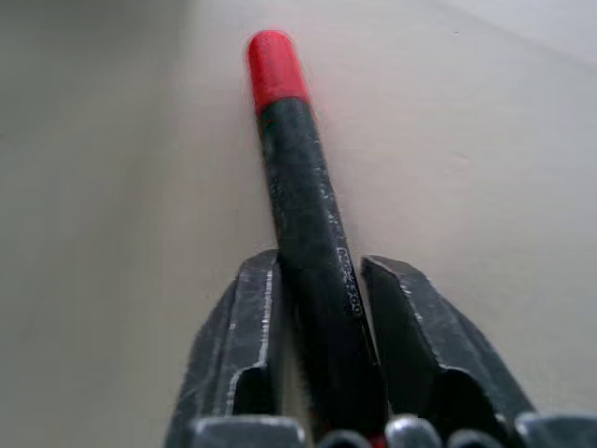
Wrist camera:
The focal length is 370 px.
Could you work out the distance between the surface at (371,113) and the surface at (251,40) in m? 0.049 m.
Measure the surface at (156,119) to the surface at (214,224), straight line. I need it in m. 0.045 m.
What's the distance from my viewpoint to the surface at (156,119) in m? 0.126 m.
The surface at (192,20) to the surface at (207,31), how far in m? 0.009 m.
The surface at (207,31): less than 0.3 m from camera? Yes.
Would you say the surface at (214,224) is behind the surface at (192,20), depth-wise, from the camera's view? No.
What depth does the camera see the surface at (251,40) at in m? 0.129 m.
